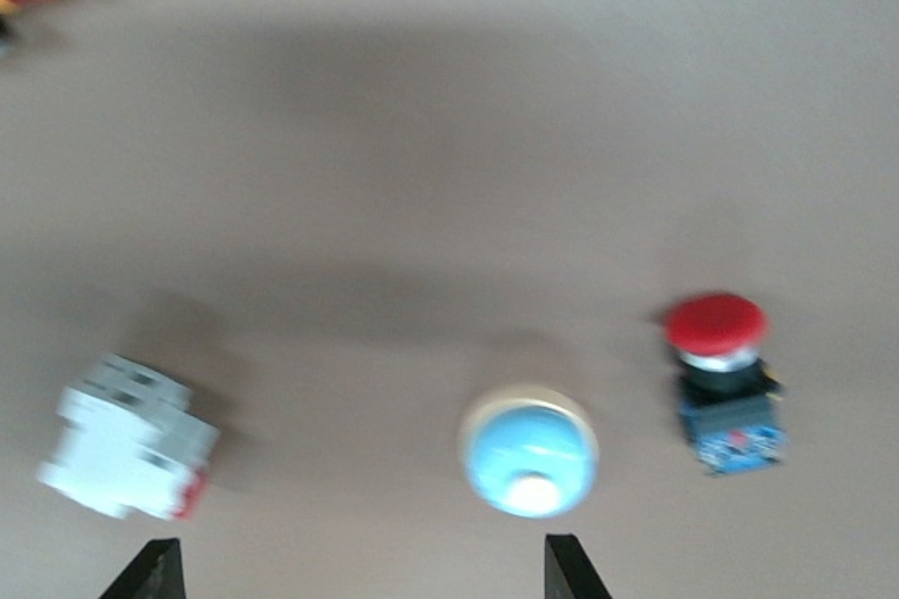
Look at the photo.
Input: To slide the bell @ x=528, y=450 until it touches the red push button @ x=721, y=377, which way, right or left, must the bell @ x=528, y=450 be pushed as seen in the image?
Output: right
Input: To blur out the red push button @ x=721, y=377 for privacy, which half of the image should I blur, left or right?
Output: right
